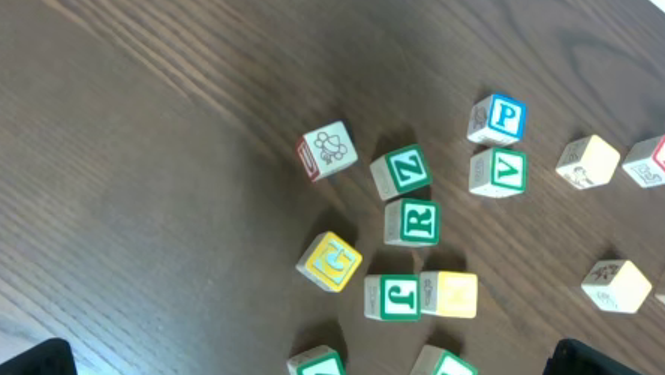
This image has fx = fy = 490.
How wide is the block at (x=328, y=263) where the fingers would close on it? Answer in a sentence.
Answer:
The block at (x=328, y=263) measures 3.4 centimeters across.
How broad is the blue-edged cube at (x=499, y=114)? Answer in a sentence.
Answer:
The real width of the blue-edged cube at (x=499, y=114) is roughly 4.0 centimeters.
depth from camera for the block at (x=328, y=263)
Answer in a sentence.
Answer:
Looking through the camera, the block at (x=328, y=263) is about 32.2 centimeters away.
